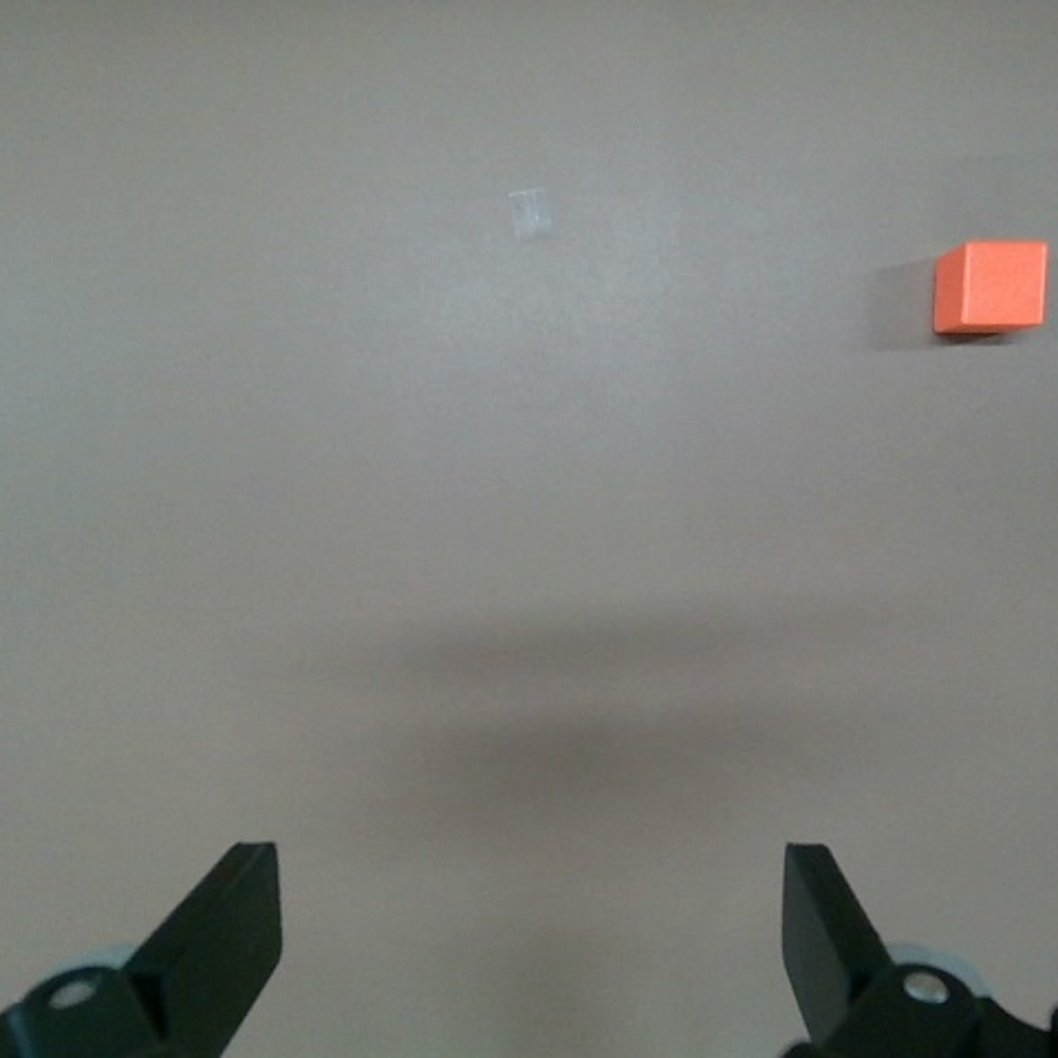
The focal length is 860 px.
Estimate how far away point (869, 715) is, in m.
0.595
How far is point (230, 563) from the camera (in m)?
0.590
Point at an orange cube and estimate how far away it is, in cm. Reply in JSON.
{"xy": [990, 285], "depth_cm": 51.6}
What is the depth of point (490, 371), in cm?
57.0
